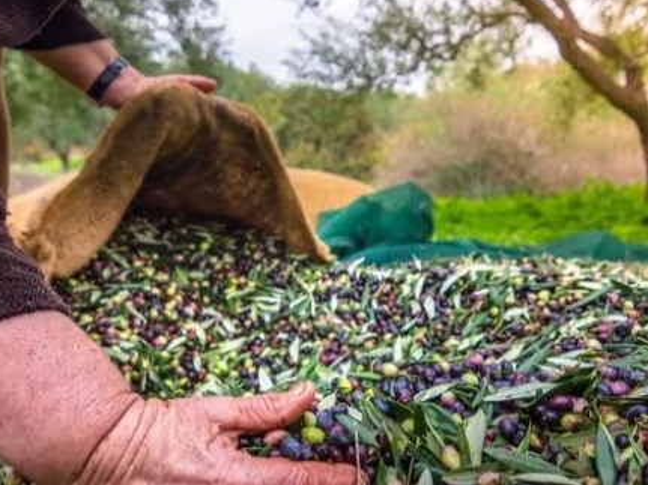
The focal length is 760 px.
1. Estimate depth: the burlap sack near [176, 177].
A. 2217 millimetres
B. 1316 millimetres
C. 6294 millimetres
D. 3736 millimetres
B. 1316 millimetres
